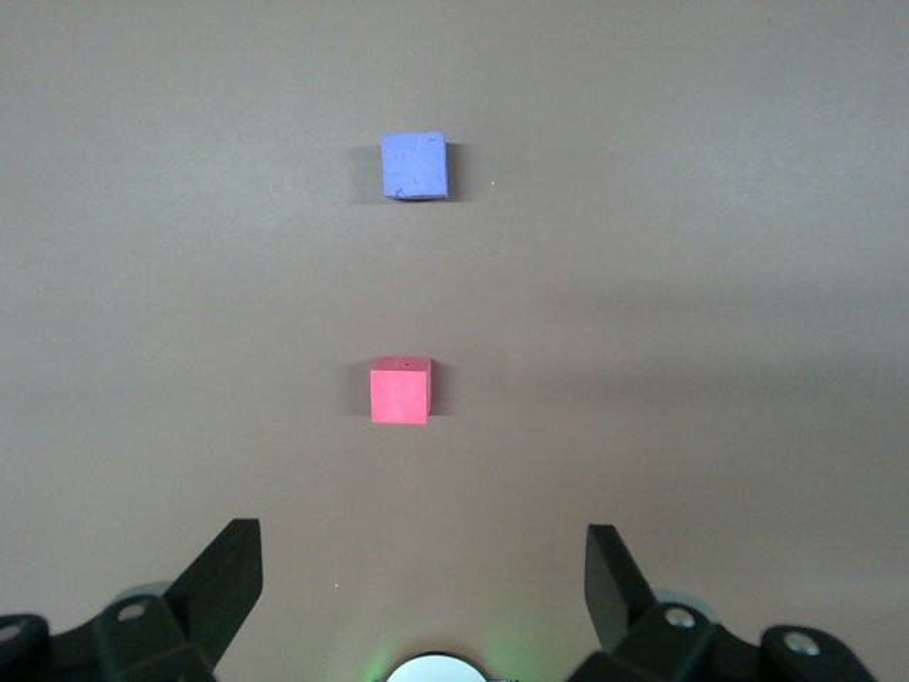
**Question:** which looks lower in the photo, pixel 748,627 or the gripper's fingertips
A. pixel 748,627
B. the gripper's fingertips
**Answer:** A. pixel 748,627

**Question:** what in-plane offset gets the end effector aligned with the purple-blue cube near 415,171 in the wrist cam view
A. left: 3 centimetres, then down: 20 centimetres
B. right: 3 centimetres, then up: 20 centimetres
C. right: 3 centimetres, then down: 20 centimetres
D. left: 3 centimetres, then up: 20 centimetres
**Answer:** D. left: 3 centimetres, then up: 20 centimetres

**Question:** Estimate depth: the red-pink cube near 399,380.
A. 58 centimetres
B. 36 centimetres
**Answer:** A. 58 centimetres

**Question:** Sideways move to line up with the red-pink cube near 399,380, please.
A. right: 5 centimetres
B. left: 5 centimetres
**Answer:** B. left: 5 centimetres

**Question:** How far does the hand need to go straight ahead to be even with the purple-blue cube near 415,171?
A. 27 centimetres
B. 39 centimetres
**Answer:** B. 39 centimetres

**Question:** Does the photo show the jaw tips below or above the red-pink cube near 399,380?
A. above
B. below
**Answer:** B. below

